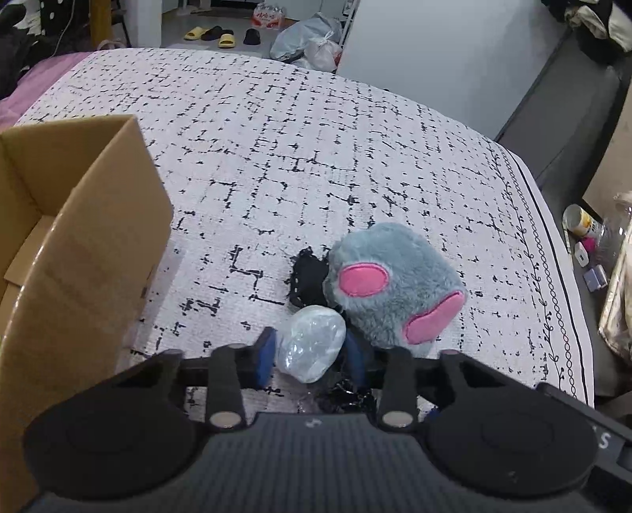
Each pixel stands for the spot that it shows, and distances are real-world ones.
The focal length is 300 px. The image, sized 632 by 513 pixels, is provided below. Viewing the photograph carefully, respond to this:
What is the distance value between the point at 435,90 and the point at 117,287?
149.2 centimetres

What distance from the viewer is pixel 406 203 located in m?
0.29

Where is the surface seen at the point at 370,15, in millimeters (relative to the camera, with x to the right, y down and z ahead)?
(252, -1063, 907)

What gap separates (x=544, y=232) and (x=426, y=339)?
333 mm

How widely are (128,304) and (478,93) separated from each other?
1.56m

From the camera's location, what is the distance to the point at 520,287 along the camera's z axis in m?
0.26

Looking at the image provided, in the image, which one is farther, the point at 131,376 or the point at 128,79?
the point at 128,79

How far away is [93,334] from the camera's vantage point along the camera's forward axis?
100mm

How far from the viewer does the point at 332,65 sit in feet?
3.87

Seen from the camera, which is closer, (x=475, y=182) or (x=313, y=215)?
(x=313, y=215)

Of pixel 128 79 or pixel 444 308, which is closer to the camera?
pixel 444 308

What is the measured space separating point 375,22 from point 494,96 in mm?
673

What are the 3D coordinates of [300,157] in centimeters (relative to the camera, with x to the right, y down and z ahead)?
(-1.1, -10.7, 28.3)

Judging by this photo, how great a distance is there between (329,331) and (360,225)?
5.34 inches

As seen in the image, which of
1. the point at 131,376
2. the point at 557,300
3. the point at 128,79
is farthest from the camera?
the point at 128,79

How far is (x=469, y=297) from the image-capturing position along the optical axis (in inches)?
9.62

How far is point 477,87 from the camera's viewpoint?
105.5 cm

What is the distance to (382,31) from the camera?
37.83 inches

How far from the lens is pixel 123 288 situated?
4.88 inches

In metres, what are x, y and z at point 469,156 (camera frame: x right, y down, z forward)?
(0.236, -0.162, 0.376)

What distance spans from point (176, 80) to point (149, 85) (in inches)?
1.63

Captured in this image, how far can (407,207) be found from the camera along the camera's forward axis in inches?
11.13

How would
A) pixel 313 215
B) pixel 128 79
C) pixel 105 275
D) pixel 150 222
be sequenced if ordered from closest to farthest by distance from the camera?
pixel 105 275 → pixel 150 222 → pixel 313 215 → pixel 128 79
